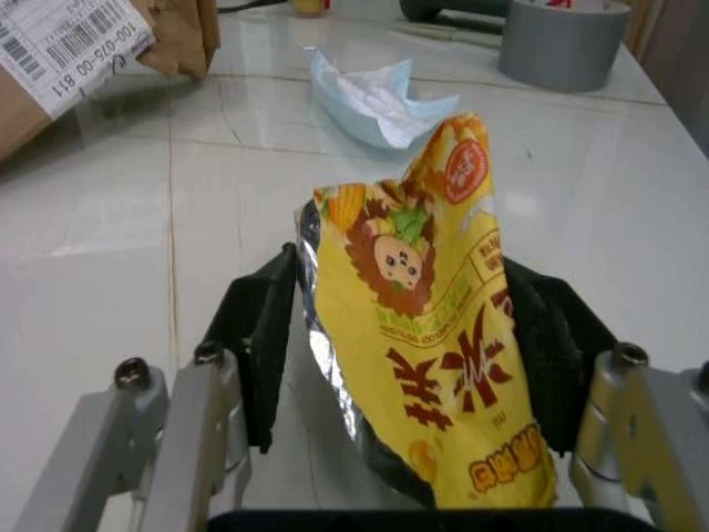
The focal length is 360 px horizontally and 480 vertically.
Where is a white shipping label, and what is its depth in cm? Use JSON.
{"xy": [60, 44], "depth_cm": 20.9}
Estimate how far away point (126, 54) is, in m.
0.23
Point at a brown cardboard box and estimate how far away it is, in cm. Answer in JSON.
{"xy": [185, 24], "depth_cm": 28.5}
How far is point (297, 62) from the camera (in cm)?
36.0
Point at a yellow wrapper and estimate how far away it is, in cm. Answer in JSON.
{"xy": [414, 305], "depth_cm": 10.5}
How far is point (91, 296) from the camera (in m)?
0.14
